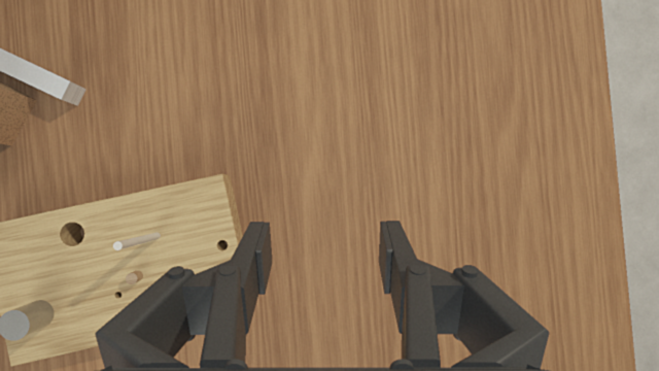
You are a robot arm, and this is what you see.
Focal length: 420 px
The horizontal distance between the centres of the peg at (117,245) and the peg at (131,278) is 1 inch.
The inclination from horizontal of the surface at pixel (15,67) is 0 deg.
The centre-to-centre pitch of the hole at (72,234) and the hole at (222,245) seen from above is 4 inches.
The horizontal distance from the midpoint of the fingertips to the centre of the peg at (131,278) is 5 inches.
